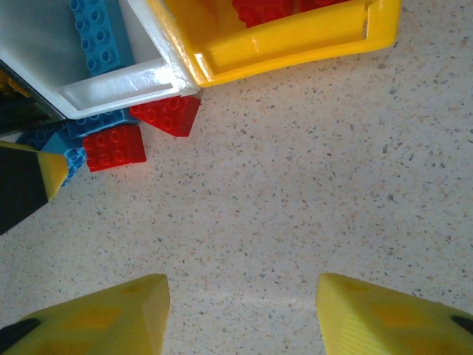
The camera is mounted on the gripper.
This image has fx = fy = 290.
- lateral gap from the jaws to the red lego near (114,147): Left 105 mm
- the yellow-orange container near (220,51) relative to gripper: Left 12 mm, then up 65 mm, then forward 120 mm
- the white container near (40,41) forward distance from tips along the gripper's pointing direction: 164 mm
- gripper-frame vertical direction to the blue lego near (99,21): Up
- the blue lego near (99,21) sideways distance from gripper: Left 110 mm
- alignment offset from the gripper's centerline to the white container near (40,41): Left 146 mm, then up 71 mm
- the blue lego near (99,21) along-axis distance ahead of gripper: 185 mm
